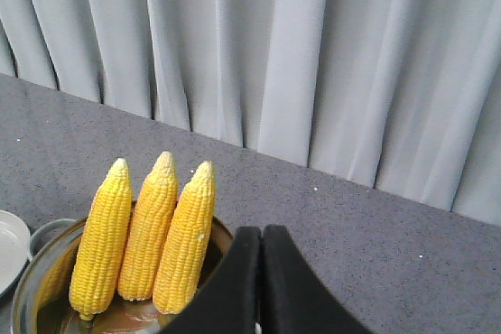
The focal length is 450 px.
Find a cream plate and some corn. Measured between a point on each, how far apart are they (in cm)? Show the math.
Cream plate: pixel (1, 234), depth ≈ 66.0 cm
Corn: pixel (101, 249), depth ≈ 49.0 cm
Gap across the image ≈ 20.8 cm
Depth gap = 66.0 - 49.0 = 17.0 cm
Total distance = sqrt(gap across the image^2 + depth gap^2) = sqrt(20.8^2 + 17.0^2) = 26.9 cm
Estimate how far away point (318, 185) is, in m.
0.792
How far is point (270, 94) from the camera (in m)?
0.757
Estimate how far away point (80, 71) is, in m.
0.934
